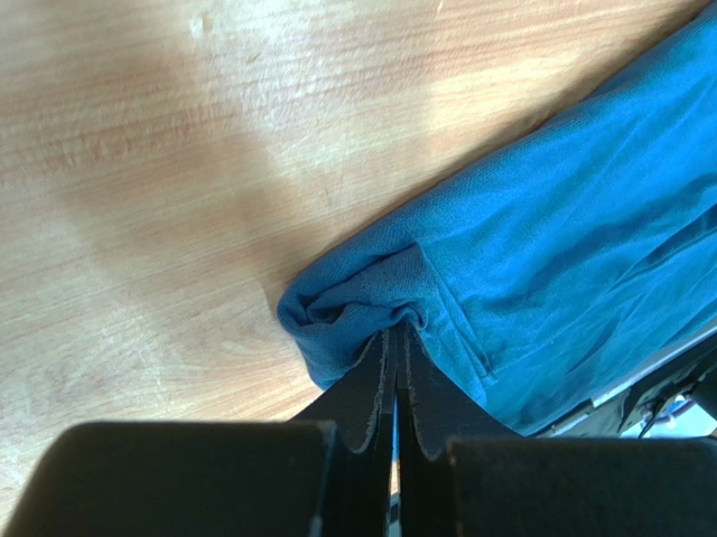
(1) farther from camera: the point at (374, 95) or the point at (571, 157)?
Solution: The point at (571, 157).
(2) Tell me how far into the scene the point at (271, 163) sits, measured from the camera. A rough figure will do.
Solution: 11 cm.
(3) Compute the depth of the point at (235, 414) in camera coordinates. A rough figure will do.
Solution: 16 cm.
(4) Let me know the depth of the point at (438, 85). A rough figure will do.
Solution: 11 cm.
